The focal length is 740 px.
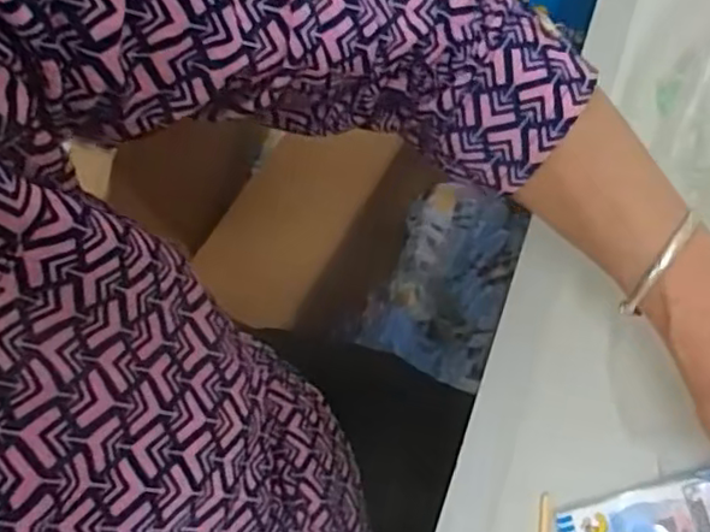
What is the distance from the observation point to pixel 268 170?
911 mm

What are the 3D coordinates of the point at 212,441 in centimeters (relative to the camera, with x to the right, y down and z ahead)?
(-5.4, 6.8, 29.6)

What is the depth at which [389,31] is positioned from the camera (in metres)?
0.294

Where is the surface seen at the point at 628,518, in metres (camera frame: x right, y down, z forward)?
(0.133, 0.121, 0.346)

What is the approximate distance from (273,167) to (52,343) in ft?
2.252

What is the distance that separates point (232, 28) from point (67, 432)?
0.455 ft

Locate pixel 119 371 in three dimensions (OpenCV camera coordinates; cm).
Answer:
(-7.8, 3.6, 26.1)

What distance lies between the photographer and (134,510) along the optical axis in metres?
0.262

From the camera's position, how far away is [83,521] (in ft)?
0.808

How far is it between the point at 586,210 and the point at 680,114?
3.22 inches

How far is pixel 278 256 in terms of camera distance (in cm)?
91.8

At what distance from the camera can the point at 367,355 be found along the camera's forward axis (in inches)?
23.04

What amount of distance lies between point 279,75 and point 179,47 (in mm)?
43

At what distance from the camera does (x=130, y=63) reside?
23.9cm

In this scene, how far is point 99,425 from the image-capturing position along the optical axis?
250 millimetres

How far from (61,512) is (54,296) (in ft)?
0.215

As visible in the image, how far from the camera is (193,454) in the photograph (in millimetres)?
287
